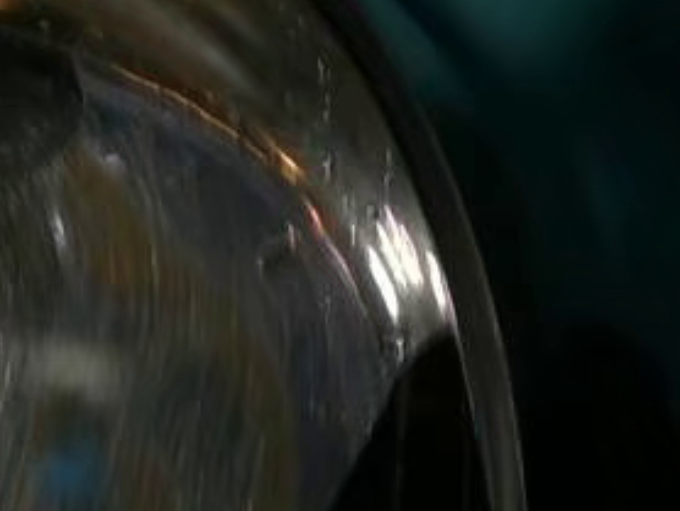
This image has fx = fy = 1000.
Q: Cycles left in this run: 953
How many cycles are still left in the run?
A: 953 cycles
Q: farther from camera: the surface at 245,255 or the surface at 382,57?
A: I'd go with the surface at 245,255.
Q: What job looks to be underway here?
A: Can't tell from this blurry close-up alone.
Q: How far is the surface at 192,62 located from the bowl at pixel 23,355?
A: About 4.9 cm.
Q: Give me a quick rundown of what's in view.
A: A shiny, curved, bowl-like surface with a rounded rim fills the left and middle, with bright white glints and orange streaks on it. There's a dark shape at the upper left and a black one at the bottom, and the background is dark with a teal tint. The image is blurry, so fine detail is hard to make out.
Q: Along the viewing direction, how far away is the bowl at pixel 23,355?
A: Close to 14.5 cm.
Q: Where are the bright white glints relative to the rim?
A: They're on the shiny surface, just inside the rim on the right.
